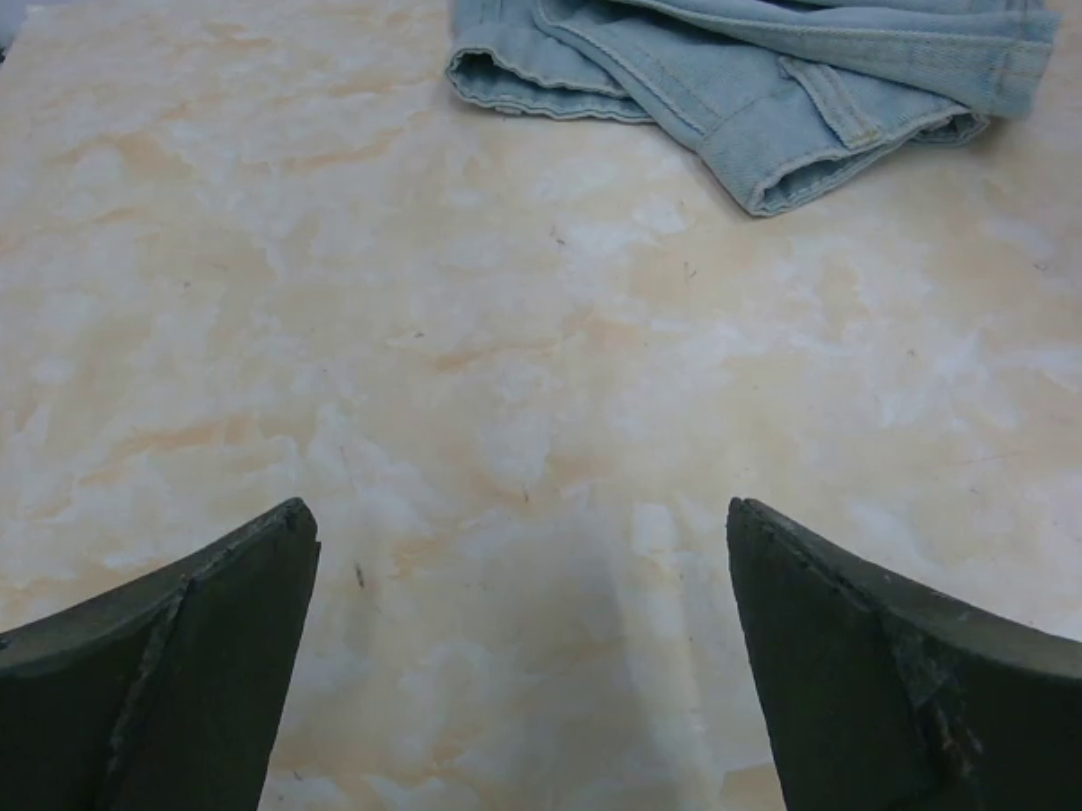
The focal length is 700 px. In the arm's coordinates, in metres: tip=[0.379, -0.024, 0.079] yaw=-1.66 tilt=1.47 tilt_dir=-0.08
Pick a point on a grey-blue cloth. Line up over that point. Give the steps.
Grey-blue cloth: pixel (792, 90)
Going straight down, the gripper lands at: (548, 616)
Error right in the image ≈ 0.101 m
Error up in the image ≈ 0.191 m
Image right, in the arm's axes = (cos(yaw), sin(yaw)) = (cos(-1.66), sin(-1.66)) = (-0.089, -0.996)
Image up, in the arm's axes = (-sin(yaw), cos(yaw)) = (0.996, -0.089)
Move = error right * image right + error up * image up = 0.101 * (-0.089, -0.996) + 0.191 * (0.996, -0.089) = (0.181, -0.118) m
Goal = tip + move = (0.379, -0.024) + (0.181, -0.118) = (0.560, -0.142) m
Length of the move = sqrt(0.181^2 + (-0.118)^2) = 0.216 m
Lined up before the move (within 0.02 m)? 0.216 >= 0.02, so no
